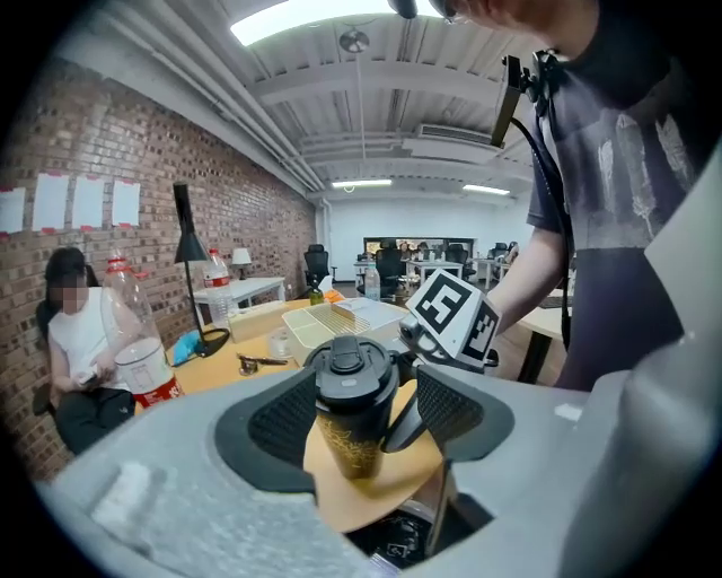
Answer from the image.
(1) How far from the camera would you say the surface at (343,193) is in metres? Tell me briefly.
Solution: Roughly 3.90 metres from the viewpoint.
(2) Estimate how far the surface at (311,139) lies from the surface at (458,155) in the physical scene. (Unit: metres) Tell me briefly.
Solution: About 2.37 metres apart.
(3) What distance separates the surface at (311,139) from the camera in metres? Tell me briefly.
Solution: Roughly 2.17 metres.
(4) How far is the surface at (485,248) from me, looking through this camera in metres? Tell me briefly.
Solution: About 4.39 metres from the camera.
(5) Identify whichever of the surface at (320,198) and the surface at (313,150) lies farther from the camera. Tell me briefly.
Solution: It would be the surface at (320,198).
